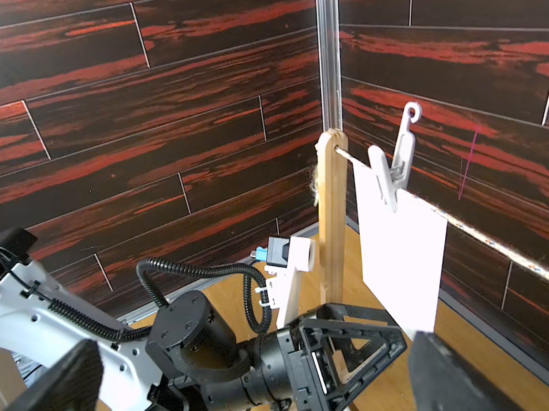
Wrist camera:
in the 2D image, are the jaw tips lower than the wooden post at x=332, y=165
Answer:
Yes
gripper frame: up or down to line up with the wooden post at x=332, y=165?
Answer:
Down
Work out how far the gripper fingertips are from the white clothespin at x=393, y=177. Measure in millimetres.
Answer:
216 mm
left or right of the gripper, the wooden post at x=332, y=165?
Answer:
Right
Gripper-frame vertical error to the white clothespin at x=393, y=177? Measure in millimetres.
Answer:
Down 38 mm
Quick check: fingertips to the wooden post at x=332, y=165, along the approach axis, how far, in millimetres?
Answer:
258 mm
